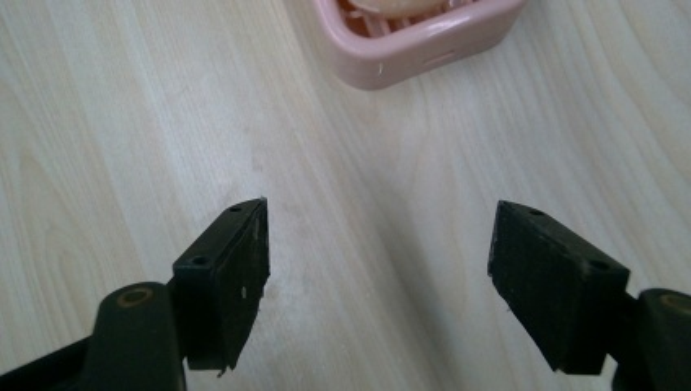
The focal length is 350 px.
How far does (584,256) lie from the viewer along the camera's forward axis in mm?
67

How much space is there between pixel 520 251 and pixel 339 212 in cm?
8.9

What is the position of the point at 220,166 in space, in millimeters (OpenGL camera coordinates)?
(-58, 14, -165)

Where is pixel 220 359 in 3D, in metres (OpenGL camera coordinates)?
(-0.024, -0.032, -0.070)

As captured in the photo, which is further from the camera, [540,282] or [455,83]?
[455,83]

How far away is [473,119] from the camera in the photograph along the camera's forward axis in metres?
0.16

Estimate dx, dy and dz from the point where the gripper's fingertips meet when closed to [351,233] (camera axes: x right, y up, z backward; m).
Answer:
(-0.006, -0.009, -0.049)

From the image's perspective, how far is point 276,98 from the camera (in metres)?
0.16

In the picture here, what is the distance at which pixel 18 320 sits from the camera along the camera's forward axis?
0.565 ft

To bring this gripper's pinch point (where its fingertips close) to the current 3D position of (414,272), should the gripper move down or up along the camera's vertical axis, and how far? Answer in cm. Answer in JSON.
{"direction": "down", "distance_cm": 2.6}

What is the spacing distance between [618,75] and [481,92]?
6.0cm

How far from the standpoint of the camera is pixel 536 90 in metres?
0.16

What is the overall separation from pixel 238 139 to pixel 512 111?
12.5 centimetres

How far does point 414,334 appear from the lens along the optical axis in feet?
0.53

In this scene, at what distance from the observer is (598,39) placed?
0.15 metres

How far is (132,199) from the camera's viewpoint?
0.17 metres

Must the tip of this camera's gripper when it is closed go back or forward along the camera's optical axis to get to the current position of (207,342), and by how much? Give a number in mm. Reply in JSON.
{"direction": "back", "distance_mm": 43}

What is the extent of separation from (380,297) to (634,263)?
11.3cm

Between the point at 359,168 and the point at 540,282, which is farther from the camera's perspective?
the point at 359,168

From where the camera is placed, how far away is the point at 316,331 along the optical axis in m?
0.16

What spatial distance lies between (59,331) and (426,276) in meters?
0.18

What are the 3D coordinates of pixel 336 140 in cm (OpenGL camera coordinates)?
(-0.3, 2.5, -16.1)

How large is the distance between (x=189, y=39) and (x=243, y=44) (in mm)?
26

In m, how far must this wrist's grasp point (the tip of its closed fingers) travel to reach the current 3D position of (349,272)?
0.06

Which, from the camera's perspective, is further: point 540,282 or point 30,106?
point 30,106
